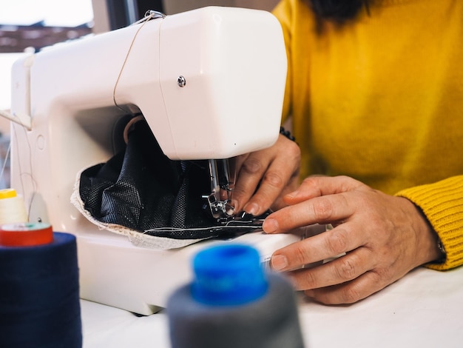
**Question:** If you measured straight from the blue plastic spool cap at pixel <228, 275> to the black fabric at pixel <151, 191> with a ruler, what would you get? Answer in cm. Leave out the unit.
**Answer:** 29.1

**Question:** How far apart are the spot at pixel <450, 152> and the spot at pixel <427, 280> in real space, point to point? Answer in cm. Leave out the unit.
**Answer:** 24.9

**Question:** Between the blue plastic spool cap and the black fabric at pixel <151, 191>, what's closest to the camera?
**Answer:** blue plastic spool cap

